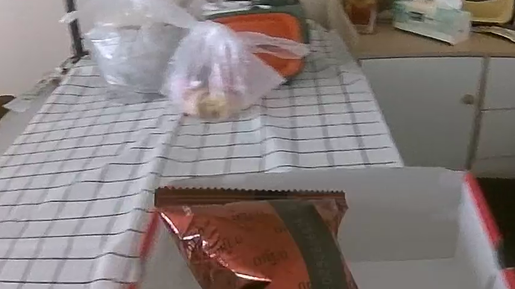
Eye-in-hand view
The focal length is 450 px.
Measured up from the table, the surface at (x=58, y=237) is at 0.0 inches.
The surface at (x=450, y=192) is 3.4 inches above the table.
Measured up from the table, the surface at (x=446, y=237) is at 1.3 inches.
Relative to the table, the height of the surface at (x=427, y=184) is 3.7 inches.
